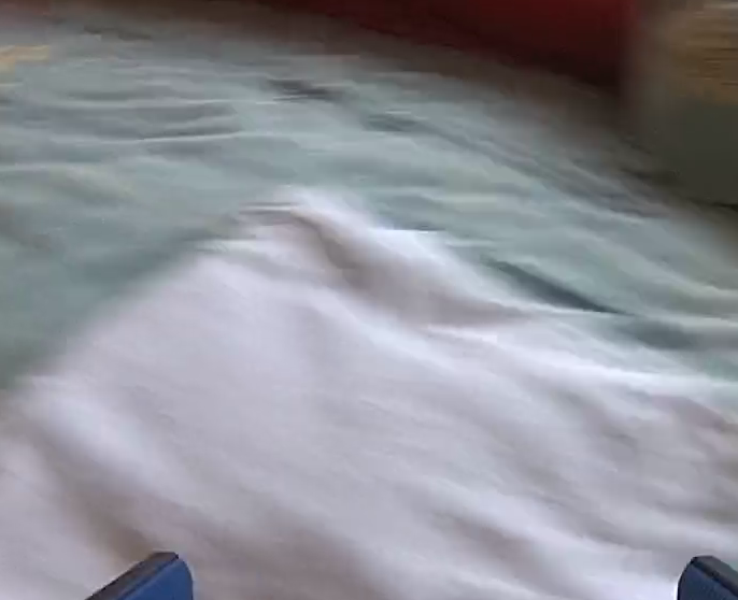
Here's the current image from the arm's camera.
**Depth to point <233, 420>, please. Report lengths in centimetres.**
19.3 centimetres

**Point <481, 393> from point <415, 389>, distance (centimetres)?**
1.8 centimetres

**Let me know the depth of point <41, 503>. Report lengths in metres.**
0.164 metres

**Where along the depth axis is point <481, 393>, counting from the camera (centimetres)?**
21.3 centimetres

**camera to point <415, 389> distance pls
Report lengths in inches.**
8.2 inches

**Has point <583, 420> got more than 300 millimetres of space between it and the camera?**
No

